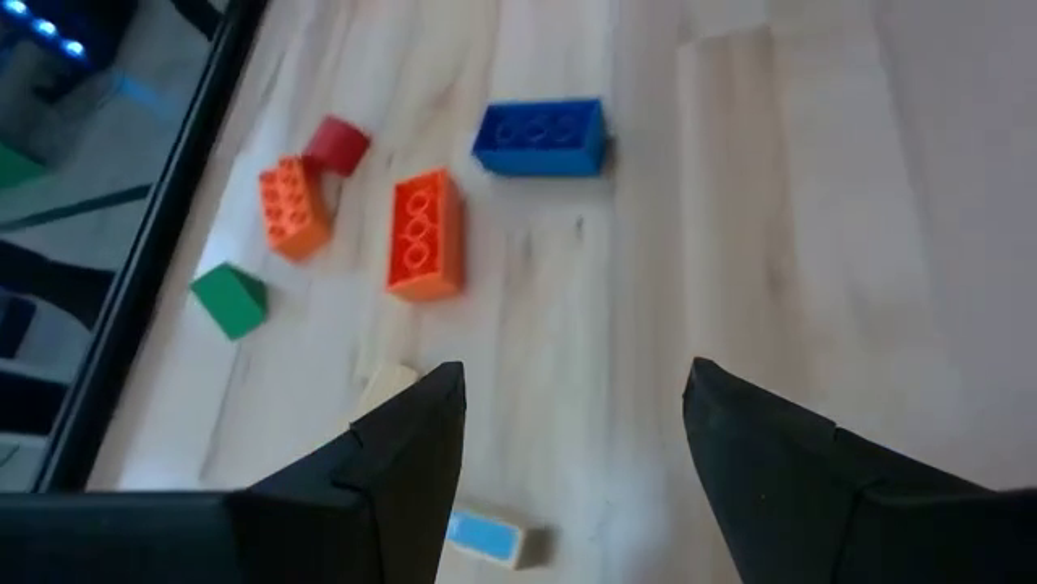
The orange-red bar — real length? Use cm.
6.9 centimeters

The blue block near (x=538, y=137) — real length? Use cm.
6.8 centimeters

Which object, the blue block near (x=538, y=137) or the orange block near (x=294, y=208), has more distance to the camera?
The orange block

Can the hand, opened 2 centimeters, get around the orange-red bar? True or false?
False

Check whether the blue block near (x=538, y=137) measures more than 1.8 centimeters from side to side. True or false?
True

how far between the orange block near (x=294, y=208) and the blue block near (x=538, y=137)
Use cm.
15.9 centimeters

